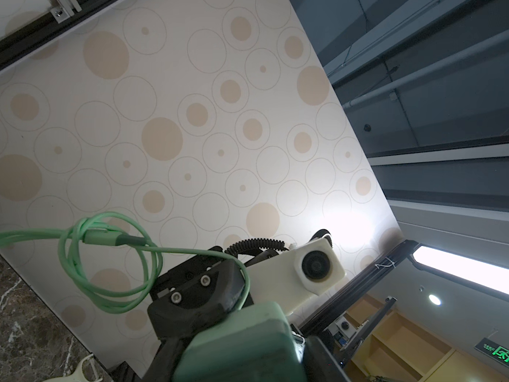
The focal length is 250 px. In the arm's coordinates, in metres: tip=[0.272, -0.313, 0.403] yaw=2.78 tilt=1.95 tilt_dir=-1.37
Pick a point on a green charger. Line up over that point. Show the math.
Green charger: at (239, 378)
Where the gripper would land: (237, 352)
Gap right in the picture ≈ 0.002 m
Gap up in the picture ≈ -0.016 m
Picture right, in the arm's axes = (cos(yaw), sin(yaw)) = (cos(2.78), sin(2.78)) = (-0.935, 0.354)
Picture up, in the arm's axes = (-sin(yaw), cos(yaw)) = (-0.354, -0.935)
Move = gap right × picture right + gap up × picture up = 0.002 × (-0.935, 0.354) + (-0.016) × (-0.354, -0.935) = (0.004, 0.016) m
New position = tip + move = (0.272, -0.313) + (0.004, 0.016) = (0.276, -0.297) m
Distance to move = √(0.004² + 0.016²) = 0.016 m
Lined up already (within 0.02 m)? 0.016 < 0.02, so yes
